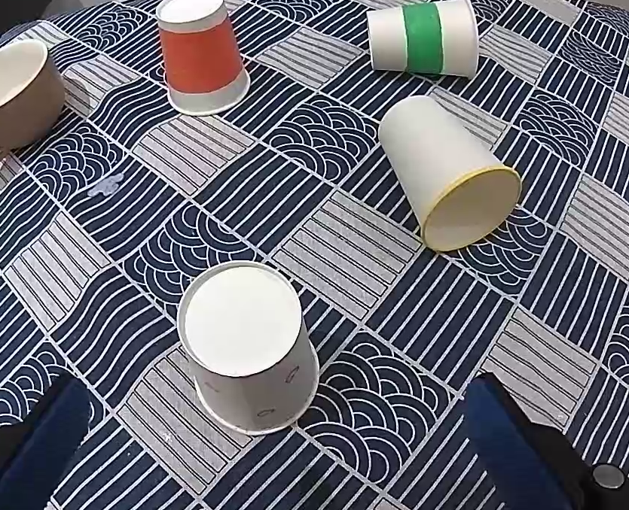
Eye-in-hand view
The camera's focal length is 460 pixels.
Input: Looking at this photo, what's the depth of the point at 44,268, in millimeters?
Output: 307
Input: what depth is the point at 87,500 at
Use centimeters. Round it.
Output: 23
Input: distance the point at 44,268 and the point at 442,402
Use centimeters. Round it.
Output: 30
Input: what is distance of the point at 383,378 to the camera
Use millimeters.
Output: 273
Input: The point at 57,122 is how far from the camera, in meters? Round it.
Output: 0.38
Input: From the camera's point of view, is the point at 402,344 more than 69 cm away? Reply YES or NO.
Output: NO
